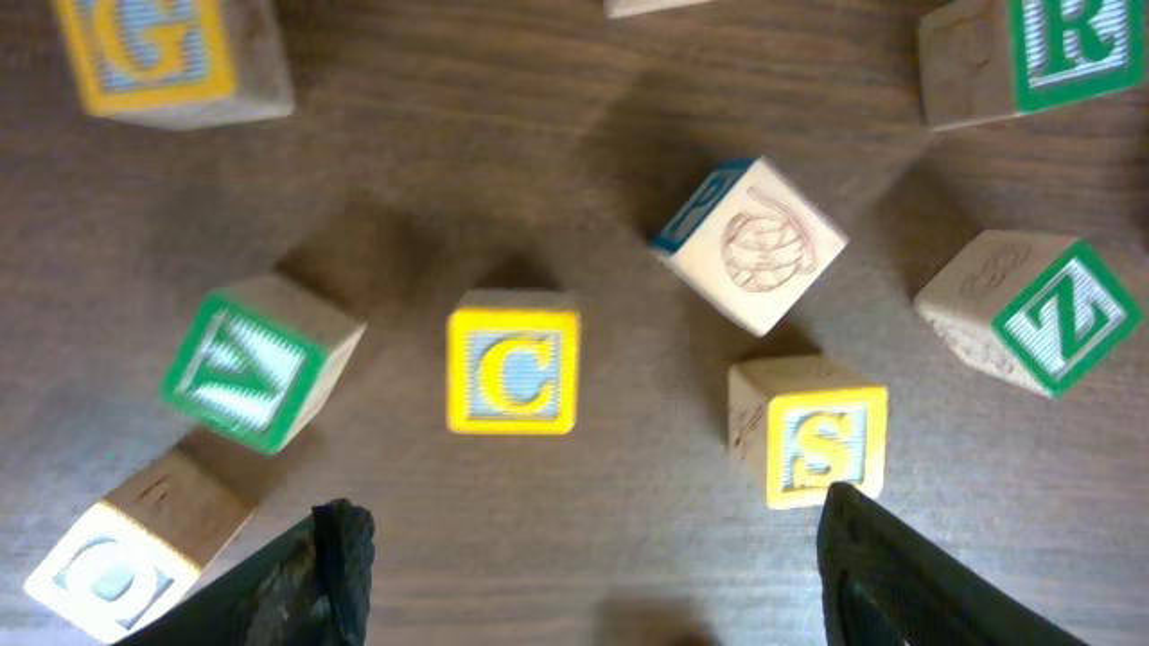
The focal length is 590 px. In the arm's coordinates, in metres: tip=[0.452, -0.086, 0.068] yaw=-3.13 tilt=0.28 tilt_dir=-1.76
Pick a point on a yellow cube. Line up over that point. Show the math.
Yellow cube: at (512, 329)
Where the gripper would land: (559, 430)
Offset right in the image ~ -0.011 m
Offset up in the image ~ 0.025 m
Image right, in the arm's axes = (cos(yaw), sin(yaw)) = (cos(-3.13), sin(-3.13)) = (-1.000, -0.012)
Image up, in the arm's axes = (-sin(yaw), cos(yaw)) = (0.012, -1.000)
Move = offset right * image right + offset up * image up = -0.011 * (-1.000, -0.012) + 0.025 * (0.012, -1.000) = (0.011, -0.025) m
New position = tip + move = (0.452, -0.086) + (0.011, -0.025) = (0.463, -0.111) m
Length of the move = sqrt(0.011**2 + (-0.025)**2) = 0.027 m
Lined up before moving (within 0.02 m)? 0.027 >= 0.02, so no
